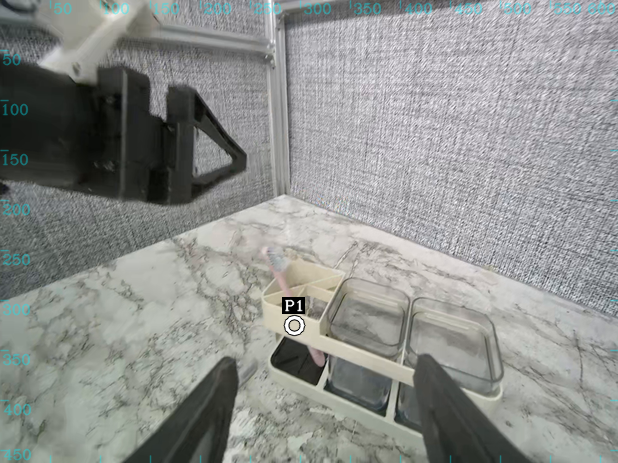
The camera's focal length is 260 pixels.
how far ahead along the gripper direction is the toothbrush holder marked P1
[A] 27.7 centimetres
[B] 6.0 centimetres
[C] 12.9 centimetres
[C]

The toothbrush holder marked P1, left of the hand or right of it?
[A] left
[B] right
[A]

